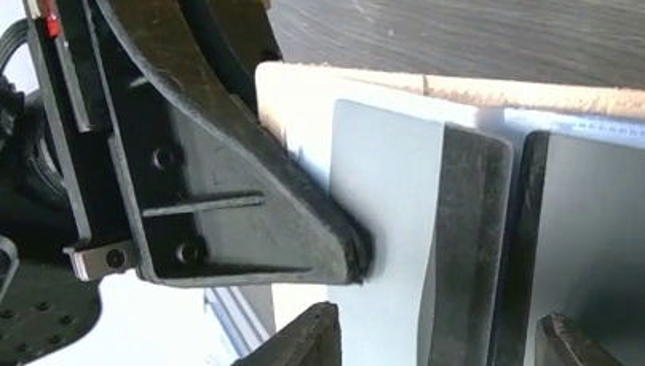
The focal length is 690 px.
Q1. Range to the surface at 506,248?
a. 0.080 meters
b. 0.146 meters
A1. b. 0.146 meters

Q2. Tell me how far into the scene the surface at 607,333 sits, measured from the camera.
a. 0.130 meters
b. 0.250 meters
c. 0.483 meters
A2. a. 0.130 meters

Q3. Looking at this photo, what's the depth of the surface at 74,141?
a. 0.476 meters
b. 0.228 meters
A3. b. 0.228 meters

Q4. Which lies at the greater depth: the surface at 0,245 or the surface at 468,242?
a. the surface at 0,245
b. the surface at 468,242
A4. a. the surface at 0,245

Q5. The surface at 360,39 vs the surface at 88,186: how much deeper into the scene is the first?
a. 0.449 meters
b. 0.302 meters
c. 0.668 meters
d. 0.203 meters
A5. d. 0.203 meters

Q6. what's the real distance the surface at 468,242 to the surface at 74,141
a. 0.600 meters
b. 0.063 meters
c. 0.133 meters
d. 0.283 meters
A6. c. 0.133 meters

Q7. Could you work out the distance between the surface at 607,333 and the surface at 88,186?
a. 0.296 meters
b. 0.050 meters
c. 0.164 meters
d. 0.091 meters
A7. c. 0.164 meters

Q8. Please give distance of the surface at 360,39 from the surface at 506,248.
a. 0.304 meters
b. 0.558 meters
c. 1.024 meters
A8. a. 0.304 meters

